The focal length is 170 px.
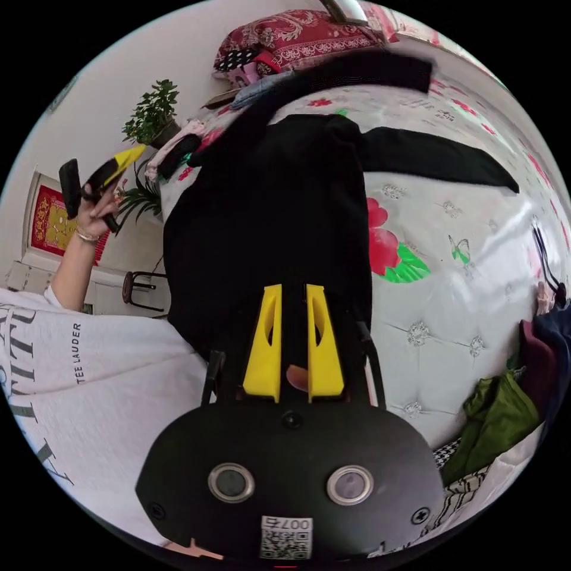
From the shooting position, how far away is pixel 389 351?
0.651ft

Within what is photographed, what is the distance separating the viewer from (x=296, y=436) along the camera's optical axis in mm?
39

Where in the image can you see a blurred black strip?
(382, 64)

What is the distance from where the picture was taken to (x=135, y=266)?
62.26 inches

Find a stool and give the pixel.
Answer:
(128,288)

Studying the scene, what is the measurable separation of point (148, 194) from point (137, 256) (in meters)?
0.965

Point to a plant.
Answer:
(150, 110)

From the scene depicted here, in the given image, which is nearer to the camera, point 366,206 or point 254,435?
point 254,435

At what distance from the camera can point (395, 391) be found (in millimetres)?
183

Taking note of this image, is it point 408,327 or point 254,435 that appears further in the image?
point 408,327

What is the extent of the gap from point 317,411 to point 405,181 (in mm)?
371

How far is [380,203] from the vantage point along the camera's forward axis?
23.7cm

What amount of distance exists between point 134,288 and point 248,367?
250.2 cm

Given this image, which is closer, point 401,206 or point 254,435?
point 254,435

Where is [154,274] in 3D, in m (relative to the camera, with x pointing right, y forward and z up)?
(-1.476, 1.557, 0.166)

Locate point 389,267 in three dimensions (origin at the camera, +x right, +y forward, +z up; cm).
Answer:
(15.6, 21.8, 3.2)

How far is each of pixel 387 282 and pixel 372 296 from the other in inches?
1.21

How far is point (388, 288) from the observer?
214mm

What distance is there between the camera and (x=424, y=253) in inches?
7.87

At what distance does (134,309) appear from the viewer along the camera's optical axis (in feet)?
4.953
